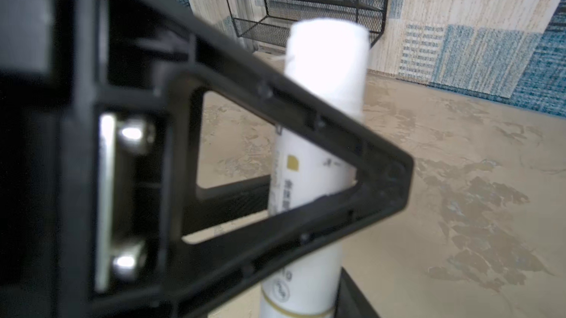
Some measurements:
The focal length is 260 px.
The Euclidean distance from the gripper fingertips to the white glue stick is 0.079 m.
